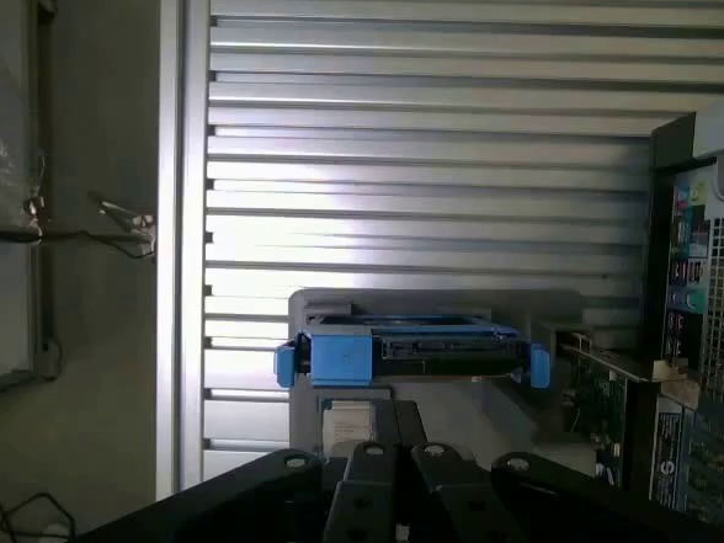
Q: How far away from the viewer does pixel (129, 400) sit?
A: 1187 millimeters.
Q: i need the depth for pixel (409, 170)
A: 361 millimeters.
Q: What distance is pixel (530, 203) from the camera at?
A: 362 millimeters.
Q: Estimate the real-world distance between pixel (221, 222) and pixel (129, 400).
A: 1016 millimeters.
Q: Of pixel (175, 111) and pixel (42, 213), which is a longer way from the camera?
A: Pixel (42, 213).
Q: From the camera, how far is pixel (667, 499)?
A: 350 millimeters.
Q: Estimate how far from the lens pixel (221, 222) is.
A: 364 millimeters.
